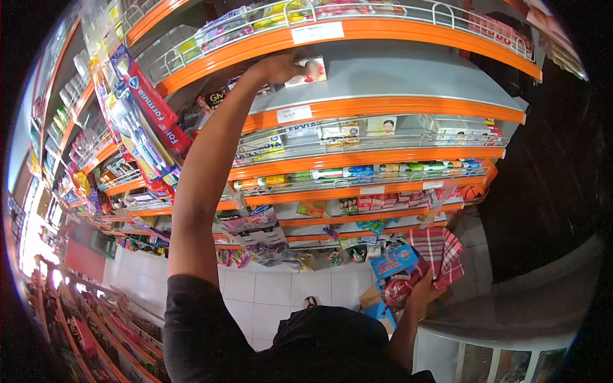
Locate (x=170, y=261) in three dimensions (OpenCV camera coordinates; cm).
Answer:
(-18.1, 8.7, 19.8)

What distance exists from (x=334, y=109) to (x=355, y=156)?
0.15 metres

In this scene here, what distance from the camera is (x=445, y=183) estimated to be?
661mm

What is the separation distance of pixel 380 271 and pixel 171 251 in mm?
1046

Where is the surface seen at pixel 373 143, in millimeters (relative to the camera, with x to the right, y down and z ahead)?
(148, -117, 427)

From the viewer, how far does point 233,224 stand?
71.1 centimetres

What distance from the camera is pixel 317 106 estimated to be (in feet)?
1.11

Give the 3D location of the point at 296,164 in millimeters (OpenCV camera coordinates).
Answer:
(-32, -77, 497)

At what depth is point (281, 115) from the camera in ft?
1.17

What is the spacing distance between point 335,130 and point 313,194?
24.3 cm

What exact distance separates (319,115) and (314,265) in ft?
3.68

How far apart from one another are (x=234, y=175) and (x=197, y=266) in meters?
0.36

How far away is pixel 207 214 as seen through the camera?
0.24 m

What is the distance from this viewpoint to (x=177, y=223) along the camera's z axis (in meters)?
0.22

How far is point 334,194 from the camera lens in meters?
0.60

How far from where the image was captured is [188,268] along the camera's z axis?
7.75 inches

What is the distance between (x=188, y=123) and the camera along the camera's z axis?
61.9 cm
